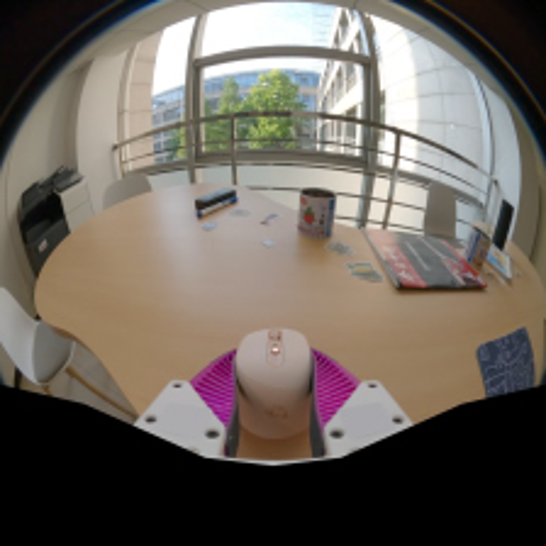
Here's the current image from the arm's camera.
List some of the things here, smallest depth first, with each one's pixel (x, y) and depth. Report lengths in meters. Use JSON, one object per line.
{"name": "red and gray magazine", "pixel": [422, 262], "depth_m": 0.344}
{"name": "white chair", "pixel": [132, 184], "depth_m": 1.044}
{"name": "white chair", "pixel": [439, 213], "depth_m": 1.085}

